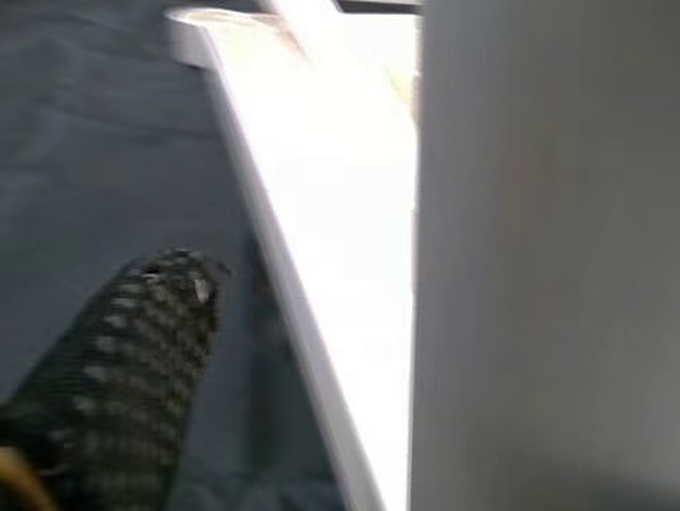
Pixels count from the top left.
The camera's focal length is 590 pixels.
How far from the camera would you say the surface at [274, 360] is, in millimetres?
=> 217 millimetres
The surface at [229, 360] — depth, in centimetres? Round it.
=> 21 centimetres
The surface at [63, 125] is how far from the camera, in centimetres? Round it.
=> 34 centimetres
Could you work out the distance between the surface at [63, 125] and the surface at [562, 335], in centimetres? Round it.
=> 34 centimetres
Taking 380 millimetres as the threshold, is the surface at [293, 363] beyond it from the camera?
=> no
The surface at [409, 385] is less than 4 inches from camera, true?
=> yes
